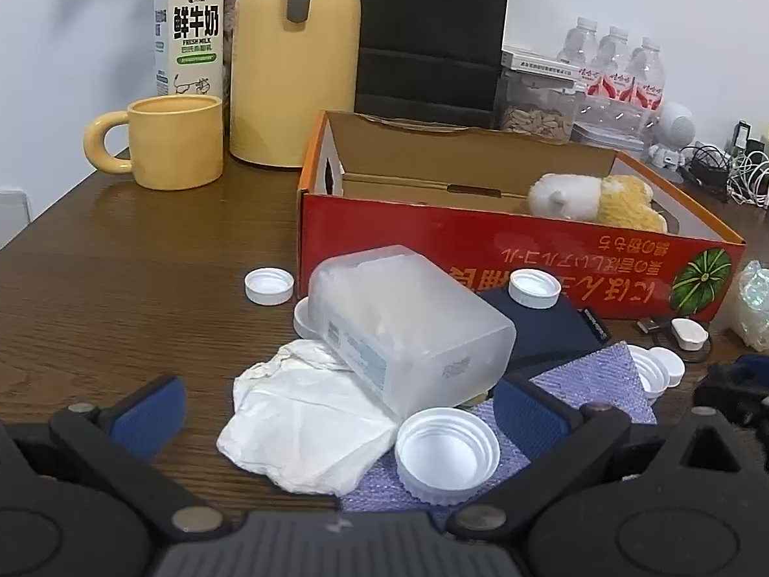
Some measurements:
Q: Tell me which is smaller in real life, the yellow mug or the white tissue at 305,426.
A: The white tissue.
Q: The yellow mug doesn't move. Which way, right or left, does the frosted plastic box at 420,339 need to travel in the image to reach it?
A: Left.
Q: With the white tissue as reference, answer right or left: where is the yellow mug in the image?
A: Left.
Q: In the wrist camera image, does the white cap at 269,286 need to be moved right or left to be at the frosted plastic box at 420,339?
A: Right.
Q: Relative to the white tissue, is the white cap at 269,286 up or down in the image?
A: Up.
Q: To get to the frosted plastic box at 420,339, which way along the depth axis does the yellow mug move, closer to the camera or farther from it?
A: Closer.
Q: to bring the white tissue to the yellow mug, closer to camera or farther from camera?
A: Farther.
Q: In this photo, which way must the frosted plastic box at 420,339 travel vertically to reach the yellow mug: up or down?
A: Up.
